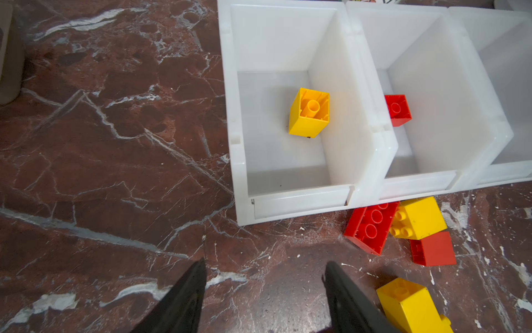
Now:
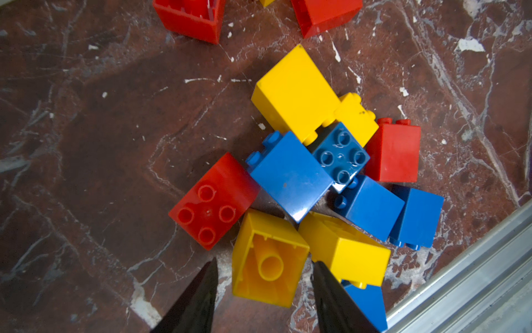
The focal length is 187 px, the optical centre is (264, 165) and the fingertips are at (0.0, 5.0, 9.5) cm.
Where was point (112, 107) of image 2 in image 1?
[300, 264]
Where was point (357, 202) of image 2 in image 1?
out of view
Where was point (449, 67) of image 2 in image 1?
[512, 317]
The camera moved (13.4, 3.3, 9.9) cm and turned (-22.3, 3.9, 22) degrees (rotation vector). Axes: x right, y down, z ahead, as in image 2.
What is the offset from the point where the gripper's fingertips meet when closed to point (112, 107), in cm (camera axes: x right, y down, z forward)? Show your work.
Match in image 1: (300, 264)
Lens distortion: small
Corrected for the turn = (300, 264) rotated by (22.3, -3.9, -22) degrees = (302, 169)
Shift in x = 302 - 112 = 190 px
Pixels from centre = 302 - 264 = 38 px
Depth = (focal length * move right - pixels from centre * move ahead) / shift = (187 * 13.4 - 38 * 9.9) / 190 = (2505.8 - 376.2) / 190 = 2129.6 / 190 = 11.2 cm
Right of the camera: about -9.1 cm
Down from the camera: about -3.3 cm
Offset = (right, down, depth) - fingertips = (-9.1, -3.3, 11.2) - (0.0, 5.0, 9.5) = (-9.1, -8.3, 1.7) cm
Between the fingers? no
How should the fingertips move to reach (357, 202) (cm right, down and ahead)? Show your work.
Match in image 1: out of view, so can't triangulate
Depth by eye: about 13.0 cm
Right of the camera: about 6.5 cm
Down from the camera: about 2.4 cm
Offset = (right, down, depth) - fingertips = (6.5, 2.4, 13.0) - (0.0, 5.0, 9.5) = (6.5, -2.6, 3.5) cm
Between the fingers? no
